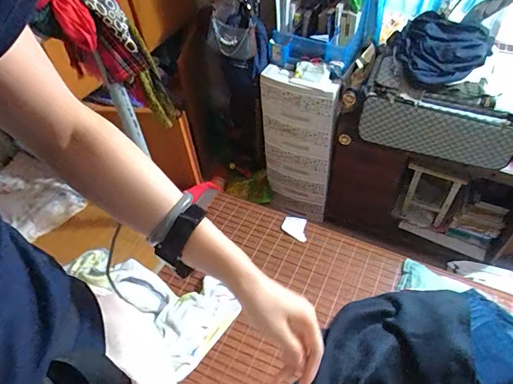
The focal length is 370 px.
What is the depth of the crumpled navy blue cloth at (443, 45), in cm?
125.1
